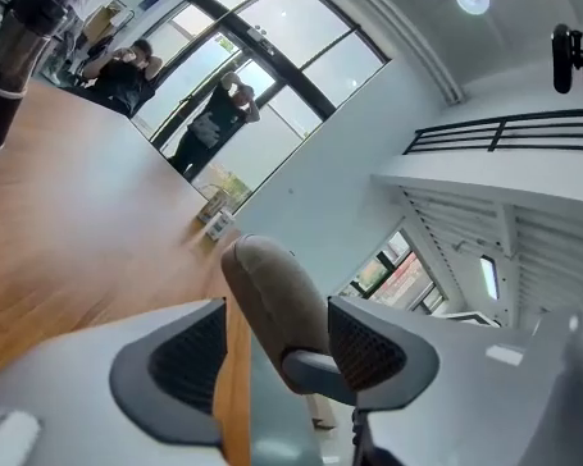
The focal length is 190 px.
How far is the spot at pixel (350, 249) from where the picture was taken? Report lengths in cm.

About 321.2 centimetres

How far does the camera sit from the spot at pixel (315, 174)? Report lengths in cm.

About 281.2 centimetres

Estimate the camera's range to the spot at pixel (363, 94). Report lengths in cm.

About 256.2 centimetres

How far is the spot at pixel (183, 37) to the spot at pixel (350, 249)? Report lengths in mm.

About 4600 millimetres

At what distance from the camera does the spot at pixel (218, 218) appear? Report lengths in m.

About 0.627 metres

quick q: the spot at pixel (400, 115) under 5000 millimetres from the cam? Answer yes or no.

Yes

